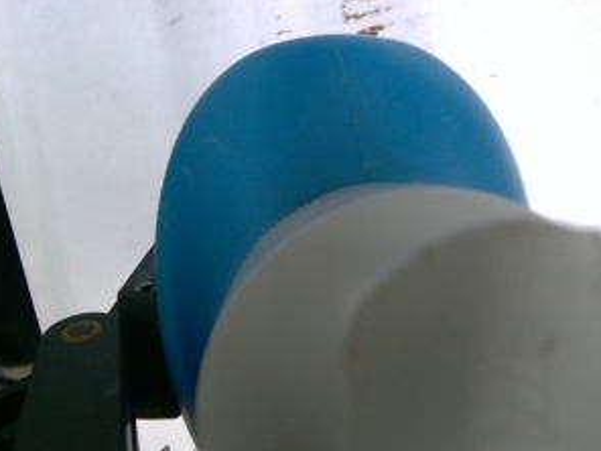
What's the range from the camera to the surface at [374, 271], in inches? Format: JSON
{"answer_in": 2.5}

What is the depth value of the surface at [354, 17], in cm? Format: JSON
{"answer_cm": 27.1}

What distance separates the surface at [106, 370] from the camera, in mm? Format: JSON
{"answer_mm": 69}

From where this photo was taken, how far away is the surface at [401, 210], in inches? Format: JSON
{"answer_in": 2.8}

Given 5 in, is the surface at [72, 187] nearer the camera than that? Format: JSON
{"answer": false}

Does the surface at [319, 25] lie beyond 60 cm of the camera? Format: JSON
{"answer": false}

